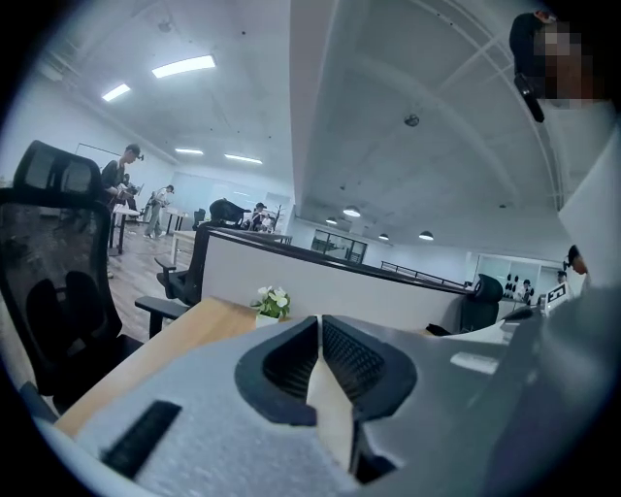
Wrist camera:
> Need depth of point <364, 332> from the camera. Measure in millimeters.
77 millimeters
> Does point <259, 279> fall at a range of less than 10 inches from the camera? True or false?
false
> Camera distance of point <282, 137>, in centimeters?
355.6 centimeters
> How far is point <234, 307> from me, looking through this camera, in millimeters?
473 millimeters
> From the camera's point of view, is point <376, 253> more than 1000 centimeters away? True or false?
false
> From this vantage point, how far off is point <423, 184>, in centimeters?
348.7 centimeters
